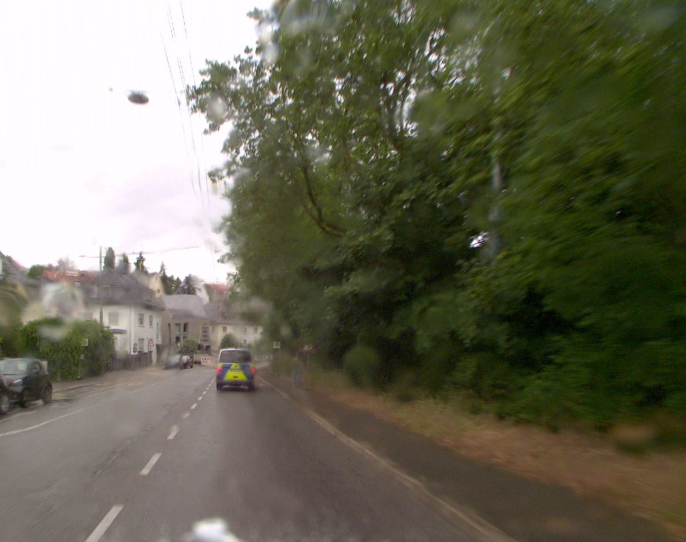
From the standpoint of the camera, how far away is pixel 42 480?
5573 mm

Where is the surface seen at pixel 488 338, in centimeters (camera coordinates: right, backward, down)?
(287, -1196, 145)

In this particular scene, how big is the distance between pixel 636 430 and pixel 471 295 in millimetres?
3366

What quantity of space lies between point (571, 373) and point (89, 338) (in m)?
29.4

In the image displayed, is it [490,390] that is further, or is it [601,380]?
[490,390]

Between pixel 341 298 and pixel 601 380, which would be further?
pixel 341 298

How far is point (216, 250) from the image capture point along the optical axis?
3309 cm

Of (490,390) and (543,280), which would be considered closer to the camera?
(543,280)

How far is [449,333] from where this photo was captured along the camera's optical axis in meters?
12.1

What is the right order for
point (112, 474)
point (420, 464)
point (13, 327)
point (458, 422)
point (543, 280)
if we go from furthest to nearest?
point (13, 327) > point (458, 422) > point (543, 280) > point (420, 464) > point (112, 474)

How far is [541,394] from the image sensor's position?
1032 centimetres

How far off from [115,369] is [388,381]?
1201 inches

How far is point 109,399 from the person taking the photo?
17262 mm

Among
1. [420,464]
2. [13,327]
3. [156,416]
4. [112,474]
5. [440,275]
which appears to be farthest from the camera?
[13,327]

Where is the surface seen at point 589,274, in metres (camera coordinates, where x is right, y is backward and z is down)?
(3.32, -8.56, 0.13)

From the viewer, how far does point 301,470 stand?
6.93 meters

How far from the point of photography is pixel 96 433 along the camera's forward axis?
31.2 feet

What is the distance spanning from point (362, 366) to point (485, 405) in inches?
414

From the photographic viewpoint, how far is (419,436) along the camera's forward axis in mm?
9515

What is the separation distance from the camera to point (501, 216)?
23.5ft

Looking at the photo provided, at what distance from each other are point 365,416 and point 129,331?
50305 millimetres

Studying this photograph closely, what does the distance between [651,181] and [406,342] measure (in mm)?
10888

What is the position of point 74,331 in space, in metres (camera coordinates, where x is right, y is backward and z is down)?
(-16.25, -29.11, 3.40)
